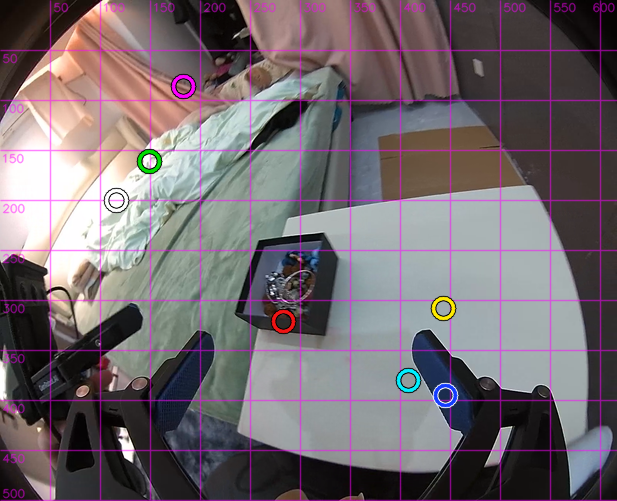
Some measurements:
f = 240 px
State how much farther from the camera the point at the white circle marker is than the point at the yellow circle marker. Approximately 724 mm.
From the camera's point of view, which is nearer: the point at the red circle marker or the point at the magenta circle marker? The point at the red circle marker.
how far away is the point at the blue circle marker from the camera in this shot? Approximately 71 mm.
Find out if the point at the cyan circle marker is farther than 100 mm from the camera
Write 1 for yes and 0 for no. 1
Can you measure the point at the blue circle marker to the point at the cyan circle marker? Approximately 168 mm.
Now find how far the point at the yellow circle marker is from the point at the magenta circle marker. Approximately 2110 mm.
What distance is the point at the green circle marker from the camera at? Approximately 1134 mm.
